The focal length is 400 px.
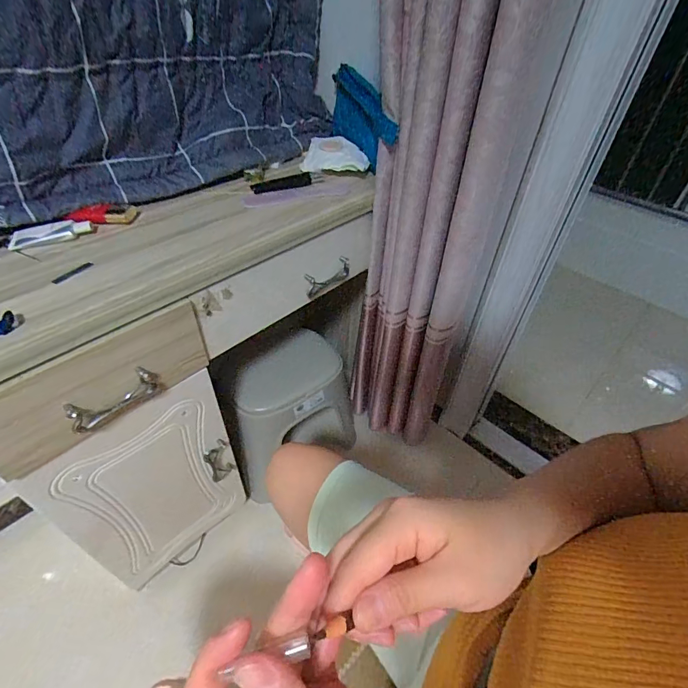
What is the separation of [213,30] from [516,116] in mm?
519

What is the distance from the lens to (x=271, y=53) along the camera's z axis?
2.420 feet

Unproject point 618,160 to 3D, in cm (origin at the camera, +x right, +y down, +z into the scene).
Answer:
(89.4, -59.8, 129.3)

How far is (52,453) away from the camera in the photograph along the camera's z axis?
537 millimetres

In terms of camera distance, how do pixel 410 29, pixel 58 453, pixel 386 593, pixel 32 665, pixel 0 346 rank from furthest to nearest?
1. pixel 32 665
2. pixel 410 29
3. pixel 58 453
4. pixel 0 346
5. pixel 386 593

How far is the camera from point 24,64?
52.0 cm

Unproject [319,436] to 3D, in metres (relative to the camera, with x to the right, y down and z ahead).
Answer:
(-0.073, 0.274, 1.175)

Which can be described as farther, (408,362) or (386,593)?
(408,362)

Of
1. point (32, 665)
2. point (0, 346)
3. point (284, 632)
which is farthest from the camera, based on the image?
point (32, 665)

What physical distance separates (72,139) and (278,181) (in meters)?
0.326

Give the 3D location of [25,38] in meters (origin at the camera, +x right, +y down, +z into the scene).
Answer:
(-0.404, -0.387, 0.504)

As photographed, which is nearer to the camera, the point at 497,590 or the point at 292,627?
the point at 292,627

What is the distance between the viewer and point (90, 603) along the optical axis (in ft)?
2.948

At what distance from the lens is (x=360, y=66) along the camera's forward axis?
1059 millimetres

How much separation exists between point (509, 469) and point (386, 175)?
2.871ft

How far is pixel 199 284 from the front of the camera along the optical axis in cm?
59.3

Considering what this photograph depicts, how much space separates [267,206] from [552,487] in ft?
2.022

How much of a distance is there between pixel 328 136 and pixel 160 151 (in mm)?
341

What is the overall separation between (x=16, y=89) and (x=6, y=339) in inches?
13.49

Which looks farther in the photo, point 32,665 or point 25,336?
point 32,665

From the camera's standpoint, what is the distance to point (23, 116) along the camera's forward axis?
55.0cm

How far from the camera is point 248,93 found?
0.753 metres

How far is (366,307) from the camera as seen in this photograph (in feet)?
2.957
